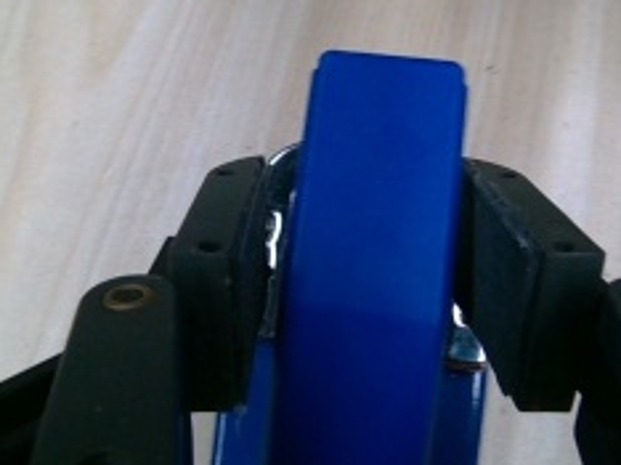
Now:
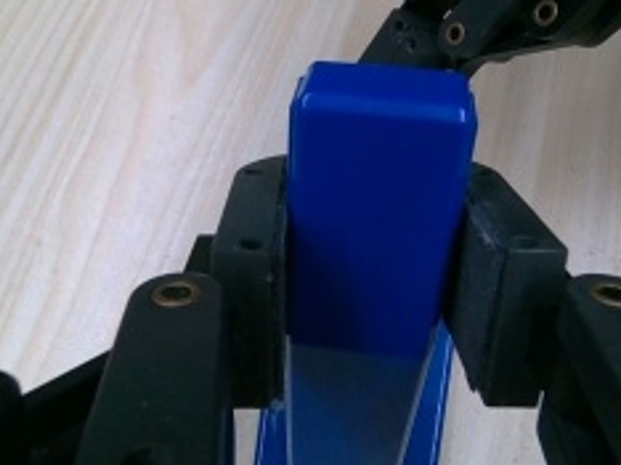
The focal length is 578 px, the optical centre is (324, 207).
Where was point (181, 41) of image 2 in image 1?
[86, 11]
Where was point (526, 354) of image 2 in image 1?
on the gripper
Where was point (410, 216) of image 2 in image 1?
moved
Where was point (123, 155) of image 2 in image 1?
[7, 181]
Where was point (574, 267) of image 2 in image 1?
out of view
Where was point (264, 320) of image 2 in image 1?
on the gripper
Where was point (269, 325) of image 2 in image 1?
on the gripper
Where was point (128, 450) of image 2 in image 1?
on the gripper
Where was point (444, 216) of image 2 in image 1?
on the gripper
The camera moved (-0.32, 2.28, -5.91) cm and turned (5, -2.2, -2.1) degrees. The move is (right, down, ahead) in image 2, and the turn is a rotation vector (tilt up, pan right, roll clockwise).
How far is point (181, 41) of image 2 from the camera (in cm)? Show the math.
In image 1: (86, 11)
Lens distortion: small
Without the rotation = (86, 11) rotated by (-5, 2.2, 2.1) degrees = (123, 60)
Disparity in x = 123 - 181 = -58 px
Pixels from centre = 123 - 324 = -201 px
Depth = (focal length × move right - pixels from centre × move ahead) / disparity = (578 × (-0.32) - (-201) × (-5.91)) / (-58) = (-184.96 - 1187.91) / (-58) = -1372.87 / (-58) = 23.7 cm
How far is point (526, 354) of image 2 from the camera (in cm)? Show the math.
In image 1: it moves with the camera, so can't triangulate
Estimated depth ≈ 8.0 cm
